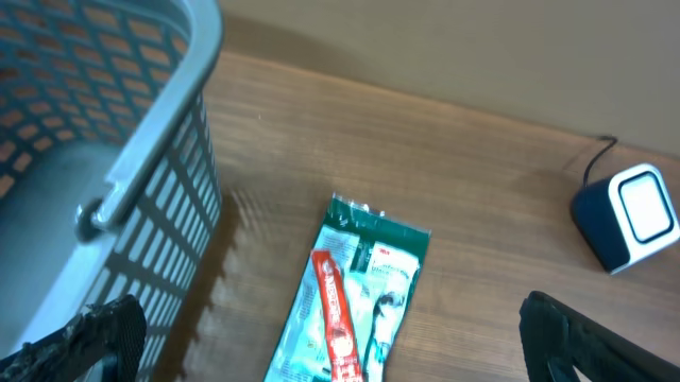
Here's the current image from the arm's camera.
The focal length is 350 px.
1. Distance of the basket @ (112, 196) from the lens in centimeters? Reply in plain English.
Maybe 15.2 centimetres.
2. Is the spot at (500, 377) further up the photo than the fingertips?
No.
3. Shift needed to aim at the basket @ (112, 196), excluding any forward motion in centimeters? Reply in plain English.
10.1 centimetres left and 0.3 centimetres up to line up with the basket @ (112, 196).
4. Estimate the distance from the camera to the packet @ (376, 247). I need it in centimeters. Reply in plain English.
Depth: 43.3 centimetres.
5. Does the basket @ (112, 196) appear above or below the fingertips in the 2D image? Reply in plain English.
In the 2D image, the basket @ (112, 196) is above the fingertips.
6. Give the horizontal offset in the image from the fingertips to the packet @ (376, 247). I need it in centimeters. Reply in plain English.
Roughly 4.4 centimetres right for the packet @ (376, 247).
